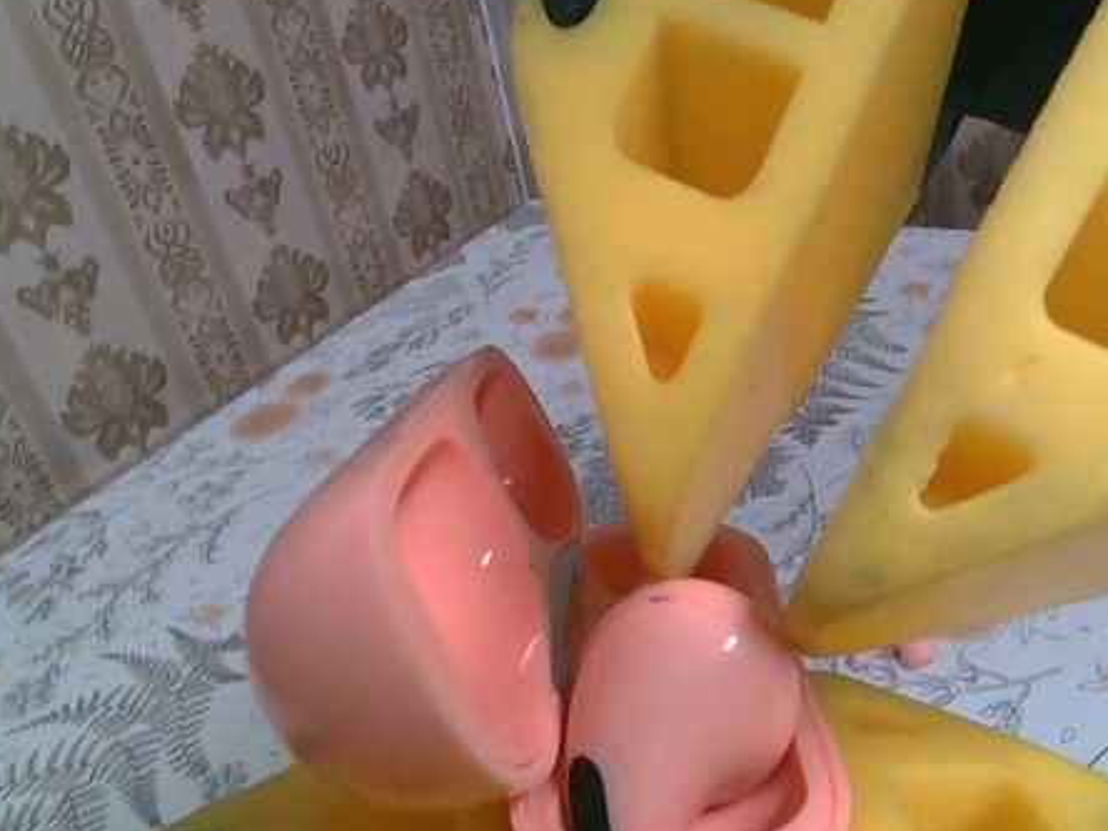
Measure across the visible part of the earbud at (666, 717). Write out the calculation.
True span ≈ 1.4 cm
Endpoints: (570, 709), (794, 729)
Apparent span = √((794 - 570)² + (729 - 709)²) = 225 px
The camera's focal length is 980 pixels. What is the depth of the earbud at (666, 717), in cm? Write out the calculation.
Depth = focal length · true span / apparent span = 980 · 1.4 / 225 = 6.1 cm
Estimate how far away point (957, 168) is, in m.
0.71
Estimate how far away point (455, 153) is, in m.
0.80
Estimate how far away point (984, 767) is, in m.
0.07
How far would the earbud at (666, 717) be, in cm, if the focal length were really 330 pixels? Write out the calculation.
Depth = focal length · true span / apparent span = 330 · 1.4 / 225 = 2.1 cm
